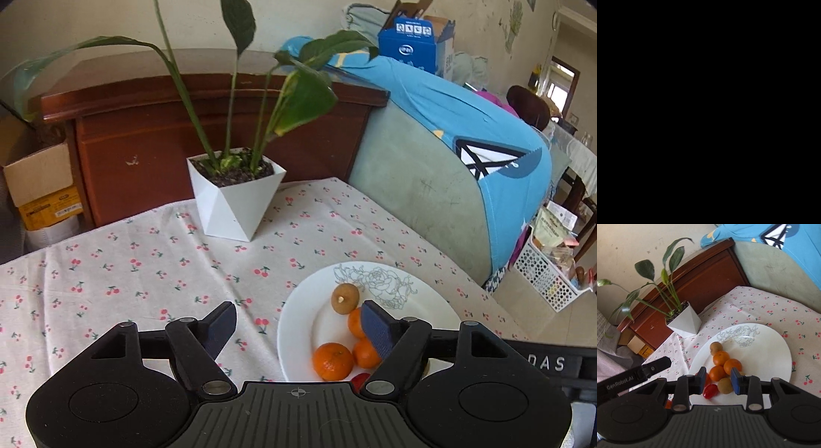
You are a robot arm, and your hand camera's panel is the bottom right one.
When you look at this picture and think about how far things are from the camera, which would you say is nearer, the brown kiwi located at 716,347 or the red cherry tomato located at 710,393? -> The red cherry tomato.
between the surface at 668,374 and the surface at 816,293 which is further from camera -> The surface at 668,374.
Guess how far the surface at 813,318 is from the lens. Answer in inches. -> Around 7.2 inches.
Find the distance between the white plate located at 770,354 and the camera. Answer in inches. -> Around 7.7 inches.
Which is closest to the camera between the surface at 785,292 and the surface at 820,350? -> The surface at 820,350.
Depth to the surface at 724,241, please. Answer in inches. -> Around 13.0 inches.
